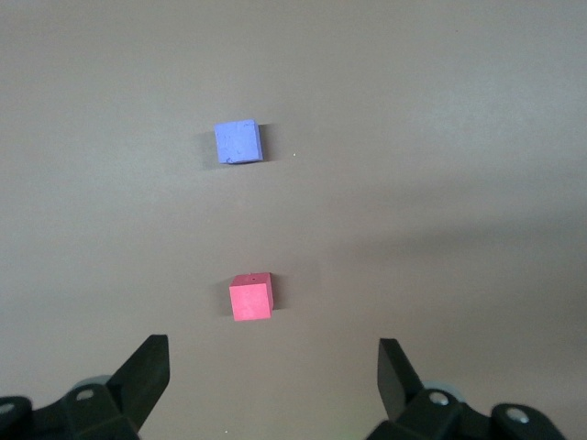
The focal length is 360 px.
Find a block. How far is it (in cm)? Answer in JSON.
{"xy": [251, 293], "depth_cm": 56.6}
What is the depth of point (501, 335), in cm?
63.0
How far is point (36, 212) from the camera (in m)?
0.61
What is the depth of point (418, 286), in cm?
61.8
